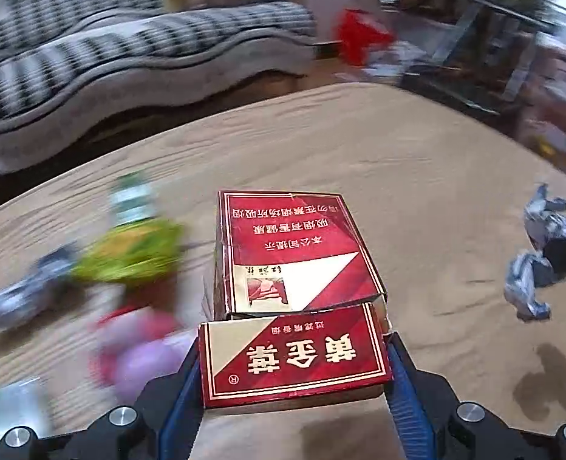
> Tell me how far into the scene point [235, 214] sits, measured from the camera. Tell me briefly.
The z-distance from the camera to point [235, 214] is 146 mm.
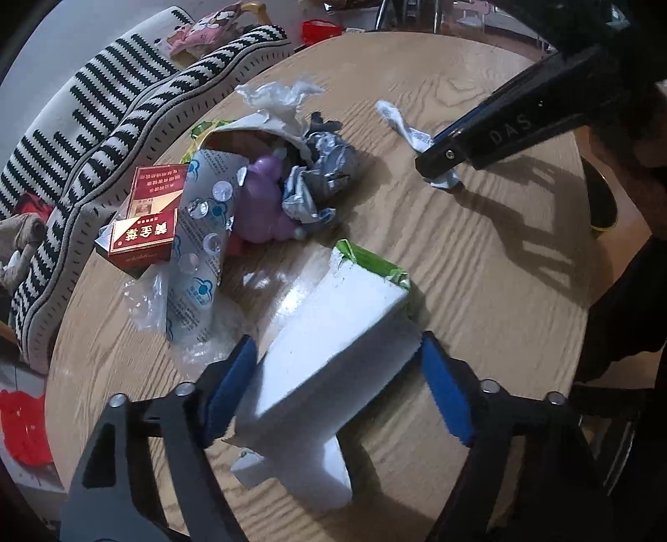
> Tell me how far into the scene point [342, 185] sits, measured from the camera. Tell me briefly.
The z-distance from the camera to point [342, 185] is 168 mm.
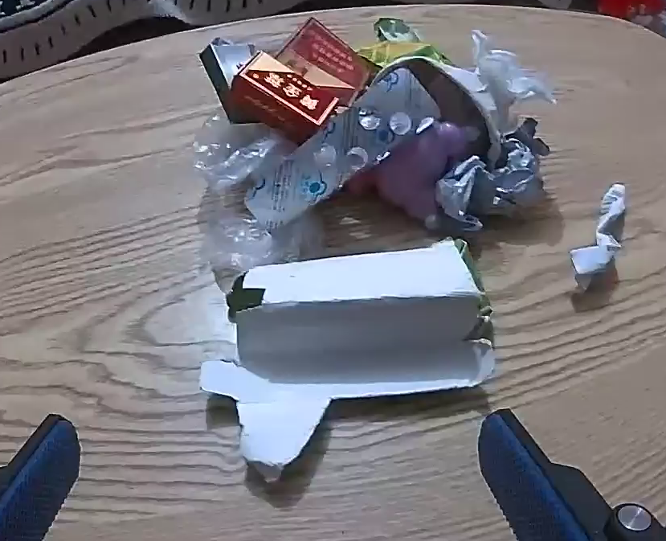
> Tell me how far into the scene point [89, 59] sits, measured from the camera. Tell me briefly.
The z-distance from the camera to point [89, 59] is 432 mm.
